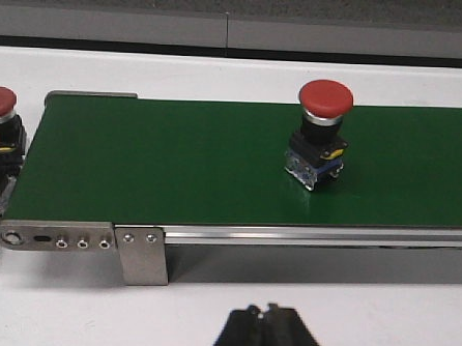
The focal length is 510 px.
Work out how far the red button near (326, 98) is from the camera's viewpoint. Roughly 347 mm
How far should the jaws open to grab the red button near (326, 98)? Roughly 36 mm
